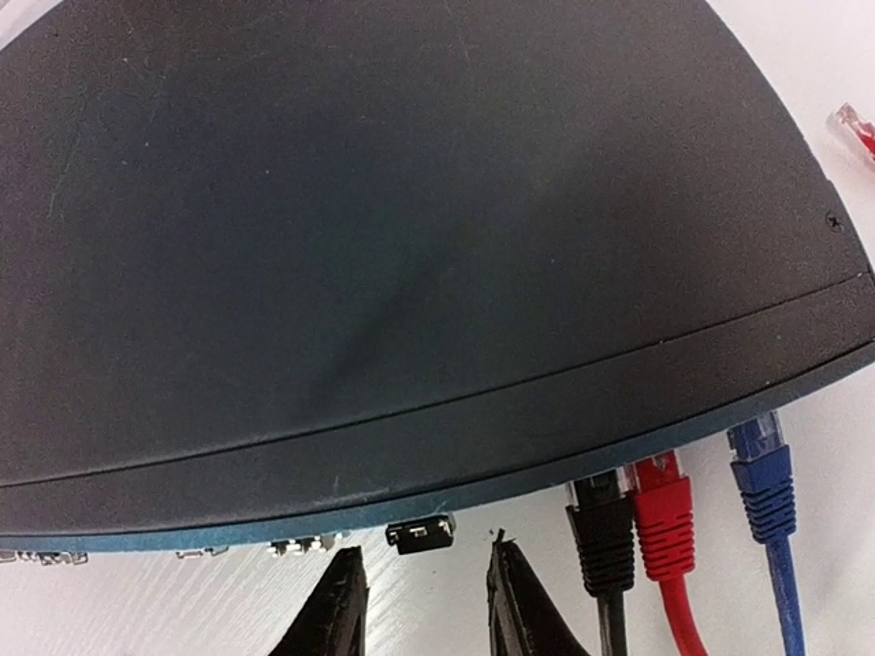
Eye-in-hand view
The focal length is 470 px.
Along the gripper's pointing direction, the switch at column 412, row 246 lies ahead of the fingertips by 3 cm.
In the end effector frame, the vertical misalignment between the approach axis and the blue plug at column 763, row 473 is 2 cm up.
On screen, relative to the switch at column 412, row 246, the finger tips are lower.
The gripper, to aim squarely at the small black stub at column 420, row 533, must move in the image up.
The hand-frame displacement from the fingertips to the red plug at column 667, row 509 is 5 cm right, 2 cm up and 0 cm back.
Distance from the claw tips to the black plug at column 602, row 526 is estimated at 4 cm.
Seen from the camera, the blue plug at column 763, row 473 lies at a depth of 8 cm.
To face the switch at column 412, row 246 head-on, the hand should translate 0 cm left and 6 cm up.
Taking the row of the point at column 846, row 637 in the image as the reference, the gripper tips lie above it.
